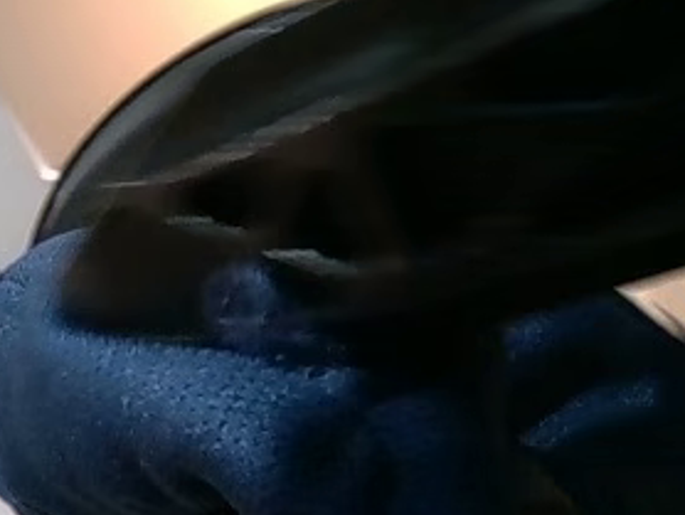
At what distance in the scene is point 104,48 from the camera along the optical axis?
0.76 meters

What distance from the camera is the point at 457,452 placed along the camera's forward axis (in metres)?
0.09

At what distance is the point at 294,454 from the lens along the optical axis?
3.39 inches

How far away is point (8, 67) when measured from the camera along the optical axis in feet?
3.01

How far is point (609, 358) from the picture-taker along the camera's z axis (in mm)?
119

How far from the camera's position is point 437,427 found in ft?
0.29

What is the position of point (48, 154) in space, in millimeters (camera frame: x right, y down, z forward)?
(-300, -104, 981)

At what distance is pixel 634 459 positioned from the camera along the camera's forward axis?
0.12 metres

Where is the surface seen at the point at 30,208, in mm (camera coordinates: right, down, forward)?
(-363, -57, 1115)

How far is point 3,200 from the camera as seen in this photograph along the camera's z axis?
116.4 centimetres

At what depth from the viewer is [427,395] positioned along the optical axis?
91 millimetres
